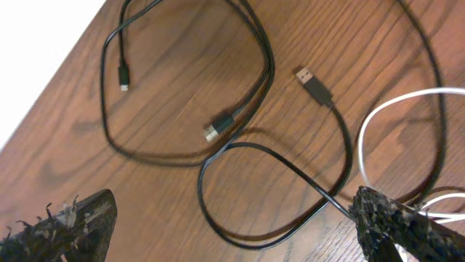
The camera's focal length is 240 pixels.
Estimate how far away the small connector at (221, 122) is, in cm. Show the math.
True size ≈ 3.7 cm
Endpoints: (205, 137), (231, 115)
Size in the image = √((231 − 205)² + (137 − 115)²) = 34 px
Depth = focal length × true size ÷ size in the image = 240 × 3.7 ÷ 34 = 26.1 cm
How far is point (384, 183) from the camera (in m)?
0.224
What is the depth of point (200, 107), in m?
0.261
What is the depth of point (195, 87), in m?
0.263
